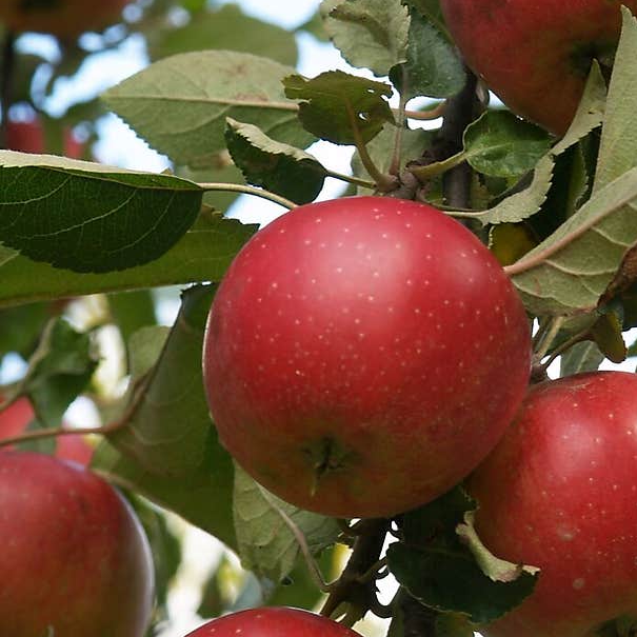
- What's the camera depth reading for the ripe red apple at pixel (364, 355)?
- 59.5 cm
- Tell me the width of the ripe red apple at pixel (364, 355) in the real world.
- 7.4 cm
